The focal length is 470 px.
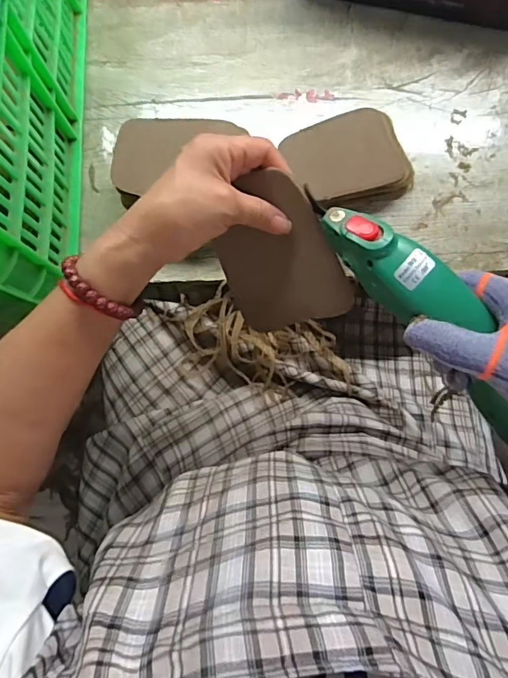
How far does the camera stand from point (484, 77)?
0.509 meters

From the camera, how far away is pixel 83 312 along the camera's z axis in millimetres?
298

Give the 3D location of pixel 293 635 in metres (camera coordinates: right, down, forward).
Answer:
(0.015, 0.108, 0.192)

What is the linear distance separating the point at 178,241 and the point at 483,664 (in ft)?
0.832

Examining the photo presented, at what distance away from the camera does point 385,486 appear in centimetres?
33.4

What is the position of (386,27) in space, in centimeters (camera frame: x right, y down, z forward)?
(16.4, -38.5, 52.2)

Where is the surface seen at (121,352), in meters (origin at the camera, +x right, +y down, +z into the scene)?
(-0.139, 0.010, 0.508)

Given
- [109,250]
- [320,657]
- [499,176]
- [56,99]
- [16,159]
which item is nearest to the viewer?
[320,657]

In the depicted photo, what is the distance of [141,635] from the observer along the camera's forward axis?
0.685 ft

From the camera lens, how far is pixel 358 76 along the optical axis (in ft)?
1.681

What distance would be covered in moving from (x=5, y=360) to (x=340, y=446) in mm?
286

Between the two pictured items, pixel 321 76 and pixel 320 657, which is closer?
pixel 320 657

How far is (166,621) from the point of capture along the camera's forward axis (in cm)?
21.2

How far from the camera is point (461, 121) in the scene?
50.2 cm

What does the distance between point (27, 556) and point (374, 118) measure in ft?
1.566

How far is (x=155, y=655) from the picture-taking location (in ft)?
0.641

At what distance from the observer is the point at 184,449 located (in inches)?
19.36

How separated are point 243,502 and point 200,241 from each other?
0.521ft

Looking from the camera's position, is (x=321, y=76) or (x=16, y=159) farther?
(x=321, y=76)

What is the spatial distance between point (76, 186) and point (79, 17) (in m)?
0.219

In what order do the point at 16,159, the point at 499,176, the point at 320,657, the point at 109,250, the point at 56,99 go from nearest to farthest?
1. the point at 320,657
2. the point at 109,250
3. the point at 16,159
4. the point at 56,99
5. the point at 499,176

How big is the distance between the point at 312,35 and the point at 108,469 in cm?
55.0
